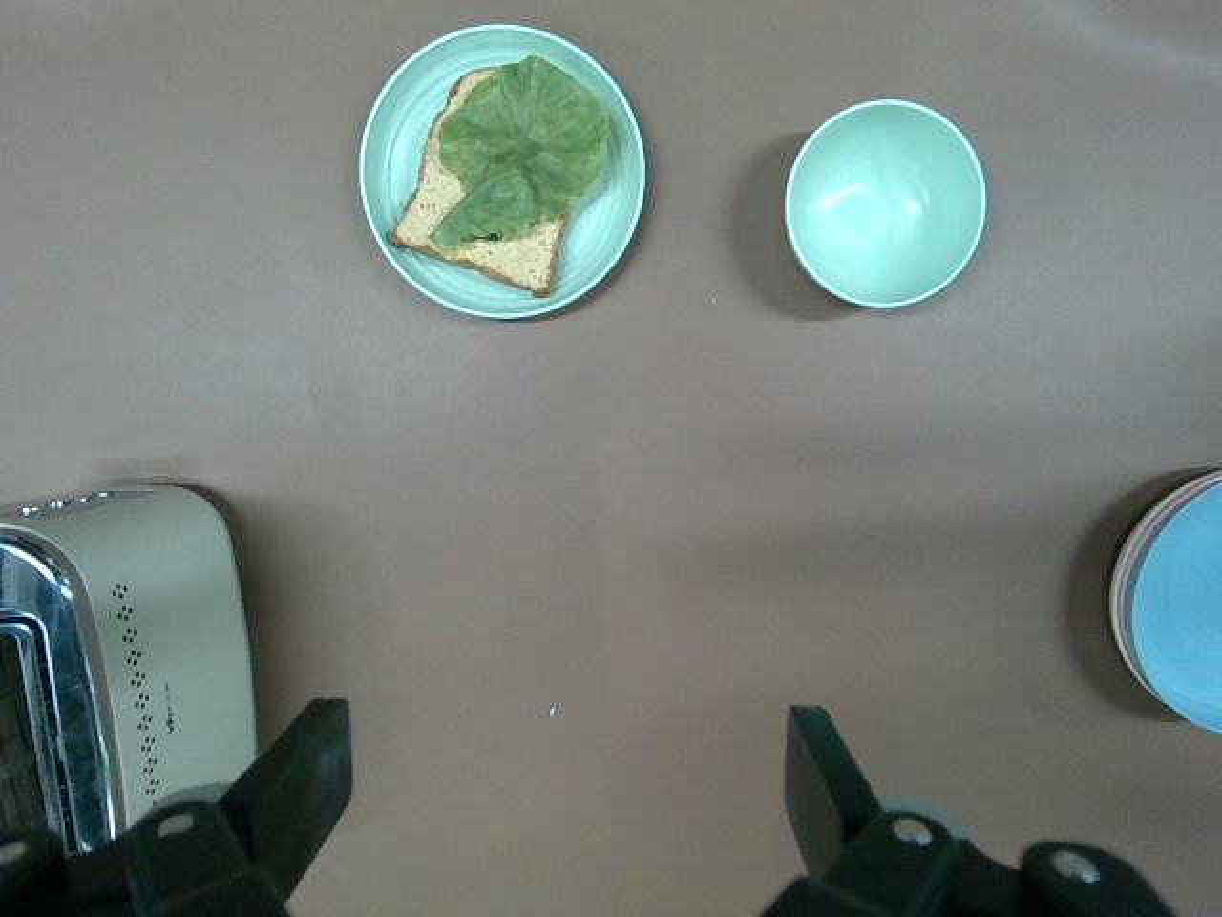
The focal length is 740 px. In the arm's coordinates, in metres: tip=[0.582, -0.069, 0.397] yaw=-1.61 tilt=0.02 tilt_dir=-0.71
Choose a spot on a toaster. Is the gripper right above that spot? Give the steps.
Toaster: pixel (125, 648)
Where the gripper would land: (597, 511)
Error right in the picture ≈ -0.268 m
Error up in the picture ≈ -0.055 m
Picture right, in the arm's axes = (cos(yaw), sin(yaw)) = (cos(-1.61), sin(-1.61)) = (-0.039, -0.999)
Picture up, in the arm's axes = (-sin(yaw), cos(yaw)) = (0.999, -0.039)
Move = error right × picture right + error up × picture up = -0.268 × (-0.039, -0.999) + (-0.055) × (0.999, -0.039) = (-0.044, 0.270) m
Goal = tip + move = (0.582, -0.069) + (-0.044, 0.270) = (0.538, 0.201) m
Length of the move = √((-0.044)² + 0.270²) = 0.274 m
Lined up (within 0.02 m)? 0.274 ≥ 0.02, so no
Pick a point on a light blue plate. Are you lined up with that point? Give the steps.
Light blue plate: pixel (604, 220)
Where the gripper would land: (597, 511)
Error right in the picture ≈ 0.010 m
Error up in the picture ≈ 0.213 m
Picture right, in the arm's axes = (cos(yaw), sin(yaw)) = (cos(-1.61), sin(-1.61)) = (-0.039, -0.999)
Picture up, in the arm's axes = (-sin(yaw), cos(yaw)) = (0.999, -0.039)
Move = error right × picture right + error up × picture up = 0.010 × (-0.039, -0.999) + 0.213 × (0.999, -0.039) = (0.212, -0.018) m
Goal = tip + move = (0.582, -0.069) + (0.212, -0.018) = (0.794, -0.087) m
Length of the move = √(0.212² + (-0.018)²) = 0.213 m
Lined up (within 0.02 m)? 0.213 ≥ 0.02, so no
